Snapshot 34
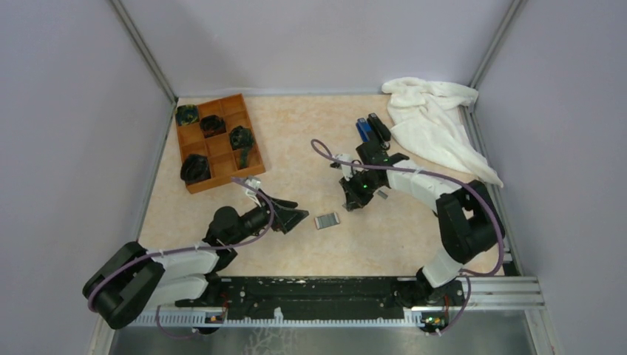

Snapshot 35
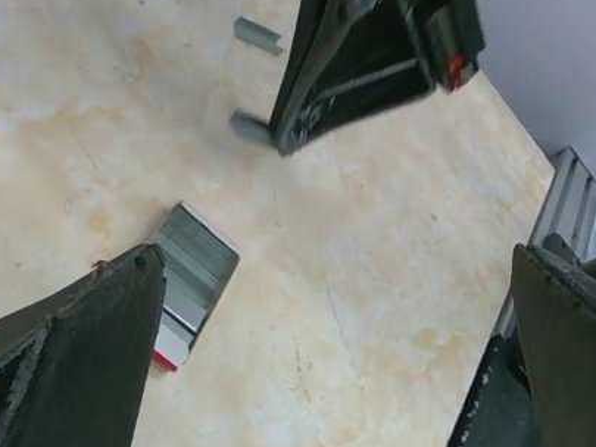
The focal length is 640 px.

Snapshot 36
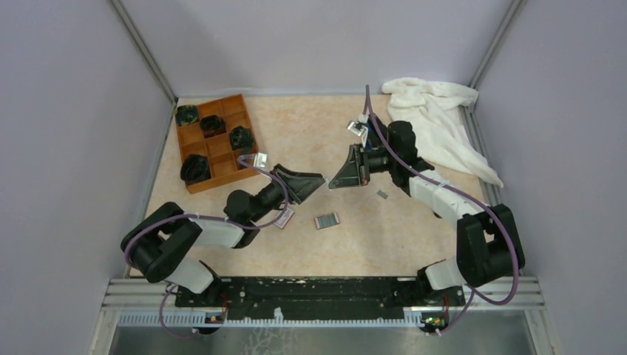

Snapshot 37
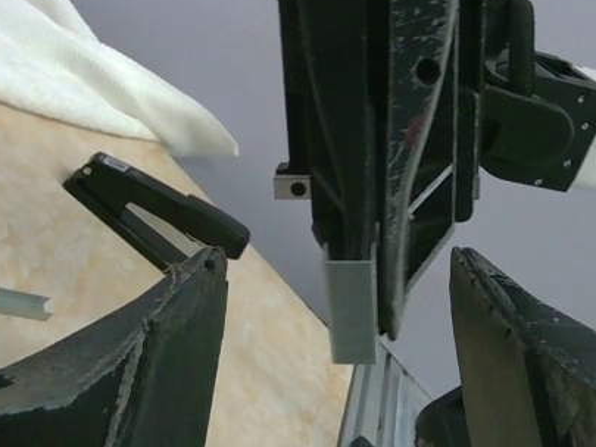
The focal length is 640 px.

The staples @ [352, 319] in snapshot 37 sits 17.1 cm from the camera.
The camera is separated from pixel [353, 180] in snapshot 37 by 18.5 cm.
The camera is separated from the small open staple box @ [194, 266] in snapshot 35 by 29.7 cm.
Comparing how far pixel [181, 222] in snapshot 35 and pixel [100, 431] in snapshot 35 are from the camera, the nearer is pixel [100, 431] in snapshot 35.
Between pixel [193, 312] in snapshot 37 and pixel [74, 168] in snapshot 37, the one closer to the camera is pixel [193, 312] in snapshot 37.
